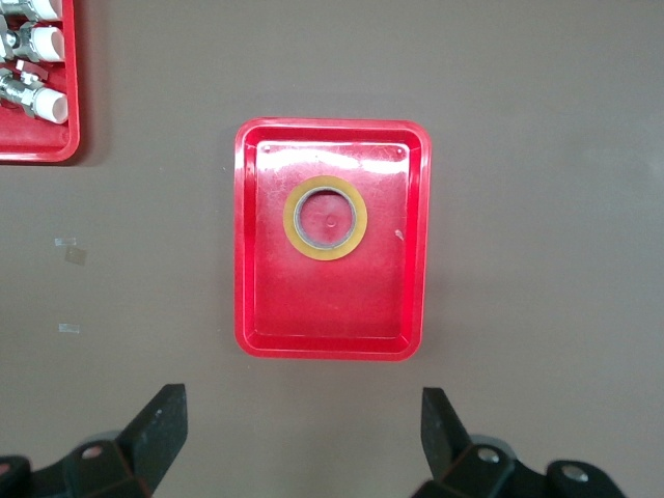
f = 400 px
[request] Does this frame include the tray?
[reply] Yep
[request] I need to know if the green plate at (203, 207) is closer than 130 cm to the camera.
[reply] No green plate in view
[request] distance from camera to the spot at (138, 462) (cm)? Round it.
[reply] 11 cm
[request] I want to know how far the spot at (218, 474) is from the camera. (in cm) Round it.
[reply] 63 cm
